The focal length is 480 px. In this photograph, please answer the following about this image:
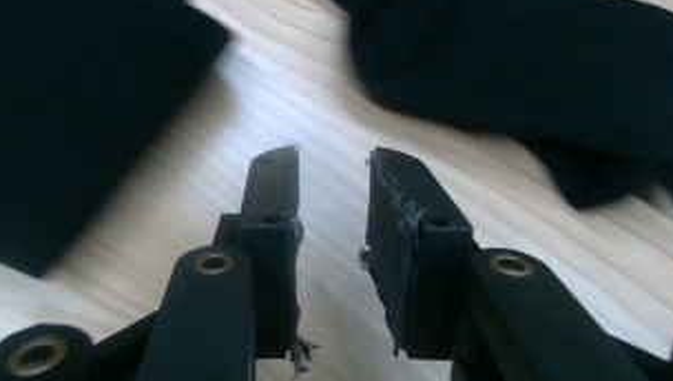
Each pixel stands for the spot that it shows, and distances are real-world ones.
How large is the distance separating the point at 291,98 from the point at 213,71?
0.088 feet

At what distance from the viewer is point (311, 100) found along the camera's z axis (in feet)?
0.512

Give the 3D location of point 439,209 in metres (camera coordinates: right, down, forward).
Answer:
(0.016, 0.003, 0.080)

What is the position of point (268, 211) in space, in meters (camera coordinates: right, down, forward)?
(-0.011, 0.003, 0.079)

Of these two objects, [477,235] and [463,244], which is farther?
[477,235]

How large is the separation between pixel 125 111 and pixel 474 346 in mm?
115

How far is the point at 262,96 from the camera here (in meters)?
0.153

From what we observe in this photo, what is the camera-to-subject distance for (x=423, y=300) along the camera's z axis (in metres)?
0.079

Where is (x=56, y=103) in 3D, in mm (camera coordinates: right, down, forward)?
(-83, -26, 134)

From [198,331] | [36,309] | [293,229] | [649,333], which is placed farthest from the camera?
[649,333]

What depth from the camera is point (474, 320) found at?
0.073 metres

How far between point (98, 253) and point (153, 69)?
5.9 cm

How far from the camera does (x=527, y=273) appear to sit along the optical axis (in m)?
0.072

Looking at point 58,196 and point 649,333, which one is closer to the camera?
point 58,196

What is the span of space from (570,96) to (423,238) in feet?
0.359

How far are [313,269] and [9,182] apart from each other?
87 millimetres

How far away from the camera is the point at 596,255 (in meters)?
0.153

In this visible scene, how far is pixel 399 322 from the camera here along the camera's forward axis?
0.273 feet

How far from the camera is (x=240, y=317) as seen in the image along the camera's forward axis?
0.197ft

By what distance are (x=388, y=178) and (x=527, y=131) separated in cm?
7.8

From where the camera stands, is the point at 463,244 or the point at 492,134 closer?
the point at 463,244

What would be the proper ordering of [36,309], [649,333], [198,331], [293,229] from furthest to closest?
[649,333] → [36,309] → [293,229] → [198,331]

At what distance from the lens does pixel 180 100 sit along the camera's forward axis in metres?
0.143
